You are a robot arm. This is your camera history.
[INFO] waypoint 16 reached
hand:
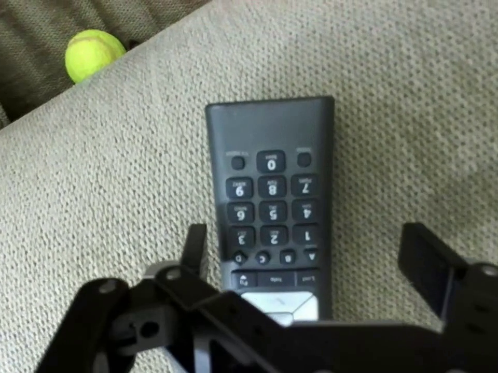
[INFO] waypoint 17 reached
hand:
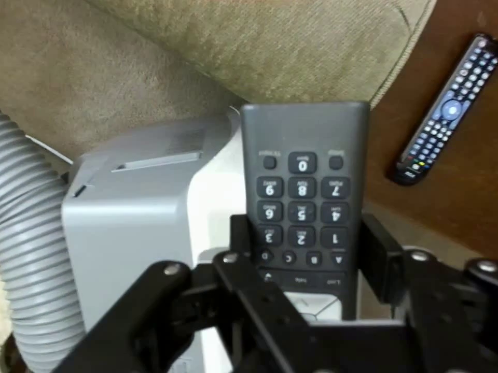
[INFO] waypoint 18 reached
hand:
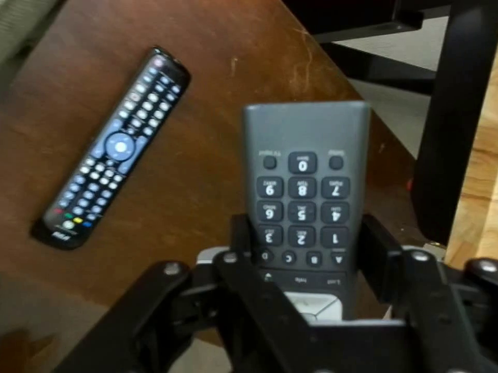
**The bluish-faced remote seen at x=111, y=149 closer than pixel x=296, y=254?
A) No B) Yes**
A

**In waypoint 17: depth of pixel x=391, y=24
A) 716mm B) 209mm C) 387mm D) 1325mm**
C

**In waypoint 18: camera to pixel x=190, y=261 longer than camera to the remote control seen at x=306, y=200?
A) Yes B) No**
A

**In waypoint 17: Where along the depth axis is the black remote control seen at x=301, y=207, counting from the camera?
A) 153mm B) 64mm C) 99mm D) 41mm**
A

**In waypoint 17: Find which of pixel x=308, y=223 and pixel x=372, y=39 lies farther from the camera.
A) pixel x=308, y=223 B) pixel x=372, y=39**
B

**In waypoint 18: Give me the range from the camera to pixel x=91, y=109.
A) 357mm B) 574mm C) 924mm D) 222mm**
A

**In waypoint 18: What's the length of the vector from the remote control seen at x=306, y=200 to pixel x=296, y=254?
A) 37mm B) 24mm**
B

